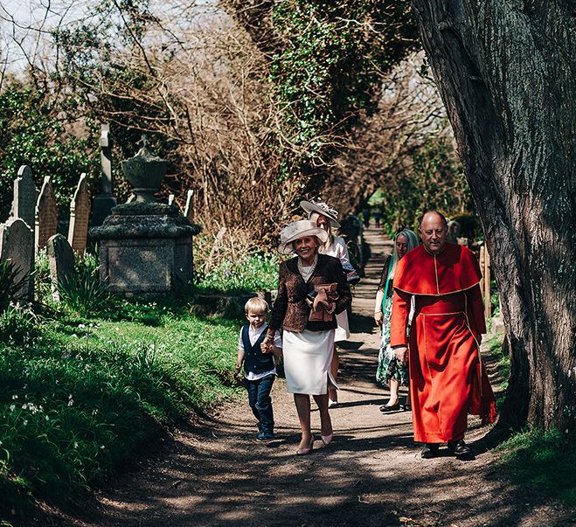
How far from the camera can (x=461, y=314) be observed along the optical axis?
665 cm

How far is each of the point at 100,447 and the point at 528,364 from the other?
311 centimetres

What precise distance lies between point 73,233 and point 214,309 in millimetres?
6581

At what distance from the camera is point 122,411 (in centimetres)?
693

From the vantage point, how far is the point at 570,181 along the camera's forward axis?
6.17 meters

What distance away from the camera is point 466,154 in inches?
269

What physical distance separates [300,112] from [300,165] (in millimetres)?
1000

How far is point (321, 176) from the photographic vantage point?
1758 cm

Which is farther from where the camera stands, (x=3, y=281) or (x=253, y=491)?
(x=3, y=281)

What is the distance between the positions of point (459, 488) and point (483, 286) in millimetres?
9692

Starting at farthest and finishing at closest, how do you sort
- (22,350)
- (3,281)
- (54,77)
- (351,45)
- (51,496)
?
(54,77)
(351,45)
(3,281)
(22,350)
(51,496)

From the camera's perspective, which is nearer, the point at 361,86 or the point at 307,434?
the point at 307,434

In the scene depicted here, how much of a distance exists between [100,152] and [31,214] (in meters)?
8.59

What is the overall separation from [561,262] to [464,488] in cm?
163

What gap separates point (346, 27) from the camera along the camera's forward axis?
16612 mm

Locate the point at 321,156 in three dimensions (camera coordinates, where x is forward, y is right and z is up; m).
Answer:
(17.13, 0.62, 2.02)

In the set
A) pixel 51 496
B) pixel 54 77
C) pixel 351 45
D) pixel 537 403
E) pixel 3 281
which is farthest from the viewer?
pixel 54 77

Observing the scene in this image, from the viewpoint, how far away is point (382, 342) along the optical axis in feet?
30.7

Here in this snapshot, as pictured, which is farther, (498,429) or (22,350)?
(22,350)

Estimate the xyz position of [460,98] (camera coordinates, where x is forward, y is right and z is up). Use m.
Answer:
(6.72, 1.27, 1.22)

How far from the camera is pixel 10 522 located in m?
4.88

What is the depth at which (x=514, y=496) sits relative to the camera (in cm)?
556

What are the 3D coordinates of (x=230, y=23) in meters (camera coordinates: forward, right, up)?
(19.03, -1.21, 5.03)
